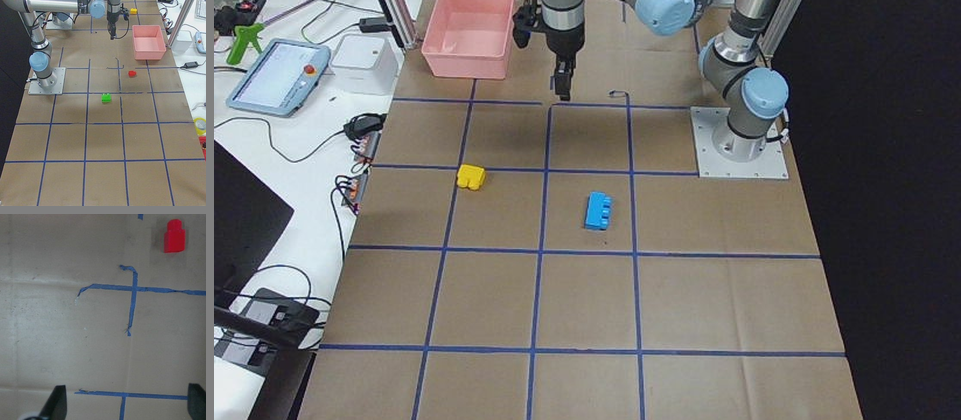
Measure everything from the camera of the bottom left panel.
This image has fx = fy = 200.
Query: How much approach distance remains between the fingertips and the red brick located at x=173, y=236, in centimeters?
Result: 23.1 cm.
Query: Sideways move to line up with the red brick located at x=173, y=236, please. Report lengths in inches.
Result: Right by 4.1 in.
